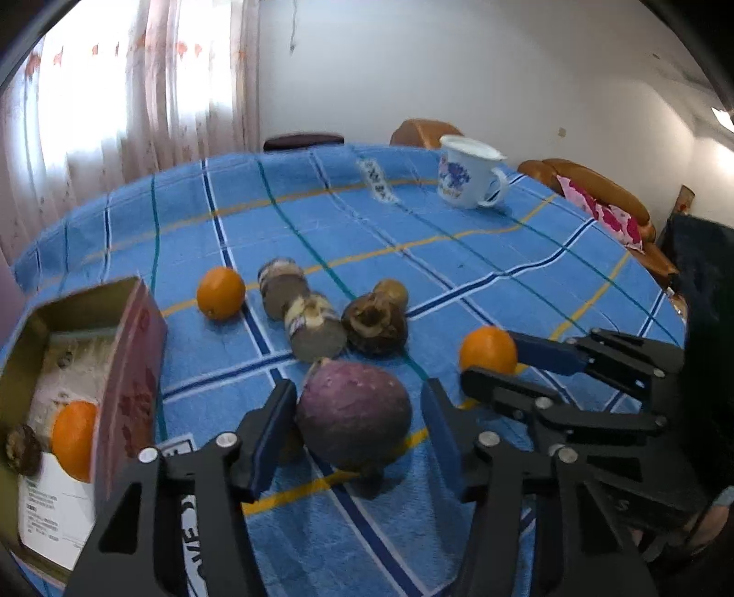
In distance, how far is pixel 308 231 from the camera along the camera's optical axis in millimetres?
283

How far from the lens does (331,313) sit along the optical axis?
158 millimetres

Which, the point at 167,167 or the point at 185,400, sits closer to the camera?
the point at 185,400

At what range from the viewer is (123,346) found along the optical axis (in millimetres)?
109

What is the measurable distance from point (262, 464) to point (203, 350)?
0.120m

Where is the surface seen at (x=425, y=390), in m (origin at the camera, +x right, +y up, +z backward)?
(0.027, -0.031, -0.110)

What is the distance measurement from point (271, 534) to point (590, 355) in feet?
0.616

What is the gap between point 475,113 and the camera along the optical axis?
183.9 cm

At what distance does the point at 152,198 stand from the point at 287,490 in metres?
0.369

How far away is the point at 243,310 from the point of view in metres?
0.193

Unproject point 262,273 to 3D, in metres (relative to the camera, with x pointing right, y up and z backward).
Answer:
(-0.067, 0.028, -0.184)

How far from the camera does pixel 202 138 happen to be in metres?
1.283

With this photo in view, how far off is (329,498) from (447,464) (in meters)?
0.065

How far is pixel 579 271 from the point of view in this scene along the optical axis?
0.272 m

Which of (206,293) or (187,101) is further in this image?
(187,101)

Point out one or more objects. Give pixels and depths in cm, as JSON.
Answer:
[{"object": "pink tin box", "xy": [128, 367], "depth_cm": 11.0}, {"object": "white mug", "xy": [467, 172], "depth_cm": 33.9}, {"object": "dark brown fruit", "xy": [374, 326], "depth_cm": 16.2}, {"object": "round purple fruit", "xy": [353, 413], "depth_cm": 9.7}]

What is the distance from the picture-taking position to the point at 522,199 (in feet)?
1.212

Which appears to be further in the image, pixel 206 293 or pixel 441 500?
pixel 206 293
